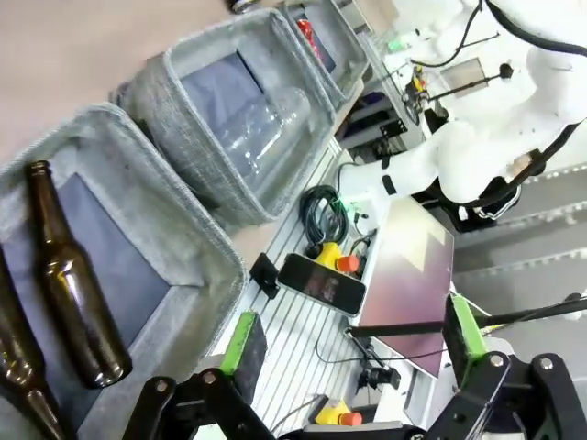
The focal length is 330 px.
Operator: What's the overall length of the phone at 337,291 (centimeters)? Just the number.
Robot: 15.9
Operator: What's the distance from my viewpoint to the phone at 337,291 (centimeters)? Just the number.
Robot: 59.1
